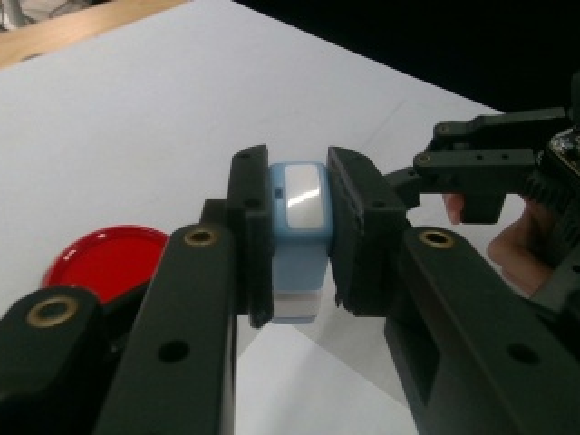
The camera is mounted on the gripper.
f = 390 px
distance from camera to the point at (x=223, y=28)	17.9 inches
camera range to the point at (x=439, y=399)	2.5 inches
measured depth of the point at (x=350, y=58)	17.9 inches
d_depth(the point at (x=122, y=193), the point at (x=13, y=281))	2.2 inches
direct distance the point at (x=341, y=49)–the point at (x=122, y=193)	12.9 inches
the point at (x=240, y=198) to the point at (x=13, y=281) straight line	7.2 inches
